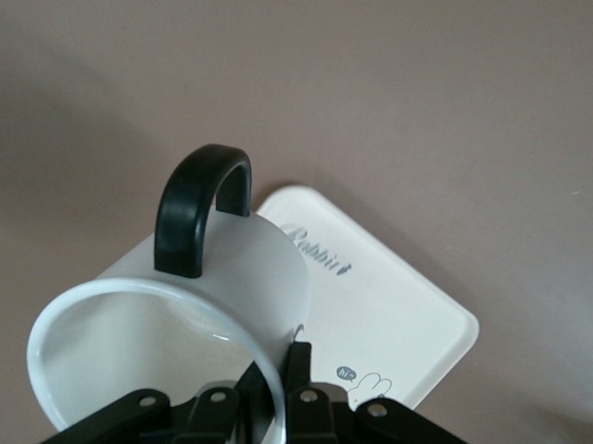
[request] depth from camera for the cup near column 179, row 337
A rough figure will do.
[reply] It's 0.21 m away.
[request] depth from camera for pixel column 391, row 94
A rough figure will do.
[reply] It's 0.36 m away.
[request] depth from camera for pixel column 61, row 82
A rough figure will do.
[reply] It's 0.31 m away.
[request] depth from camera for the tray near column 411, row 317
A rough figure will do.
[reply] It's 0.45 m away.
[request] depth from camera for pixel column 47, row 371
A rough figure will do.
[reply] It's 0.16 m away.
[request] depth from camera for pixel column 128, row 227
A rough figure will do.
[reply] It's 0.35 m away.
